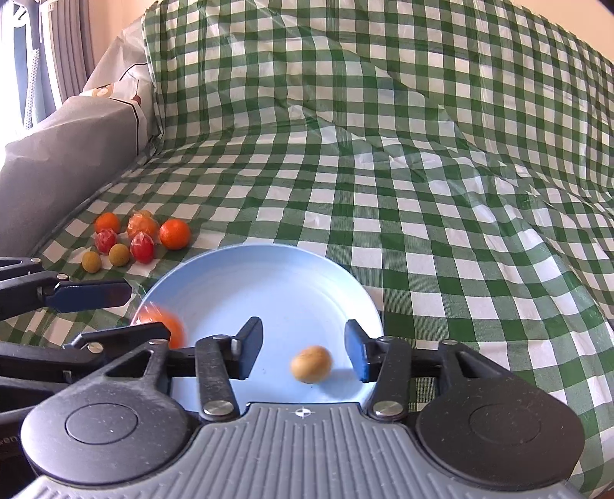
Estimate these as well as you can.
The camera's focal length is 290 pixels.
Seen from the camera, the small tan fruit at (311,364) lies at a depth of 18.0 centimeters.
Edge to edge, the small tan fruit at (311,364) spans 2.9 centimeters.
From the viewpoint of this photo, the light blue plate at (269,276) is 27.2 centimeters away.
Between the small tan fruit at (311,364) and the light blue plate at (269,276), the distance is 11.2 centimeters.
